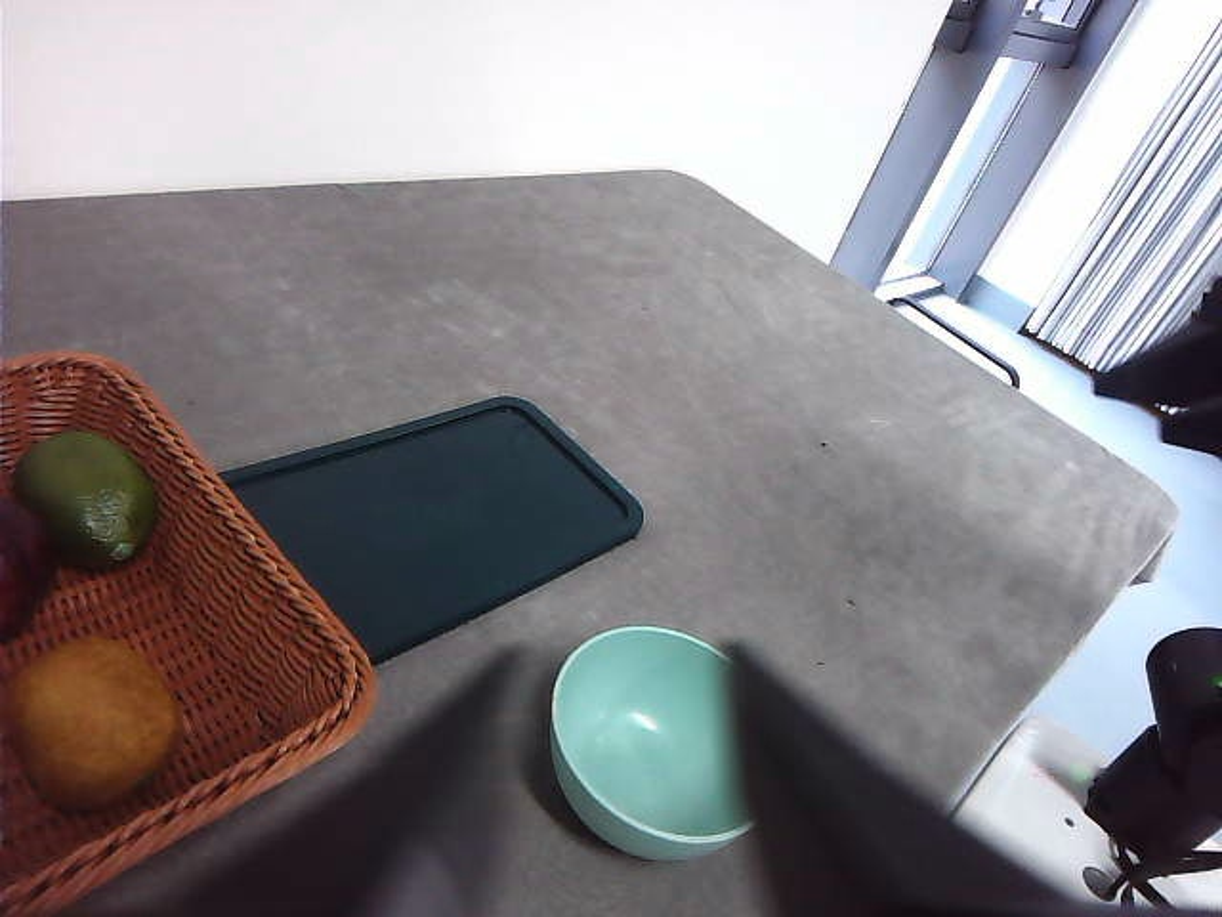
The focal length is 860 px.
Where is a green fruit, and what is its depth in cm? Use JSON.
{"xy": [79, 478], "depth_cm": 42.2}
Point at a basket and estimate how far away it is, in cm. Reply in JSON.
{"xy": [264, 669], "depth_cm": 41.2}
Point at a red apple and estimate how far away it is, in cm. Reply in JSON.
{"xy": [27, 562], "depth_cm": 38.8}
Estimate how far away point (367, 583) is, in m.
0.503
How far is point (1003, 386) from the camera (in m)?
1.012
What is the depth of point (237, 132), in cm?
78.7
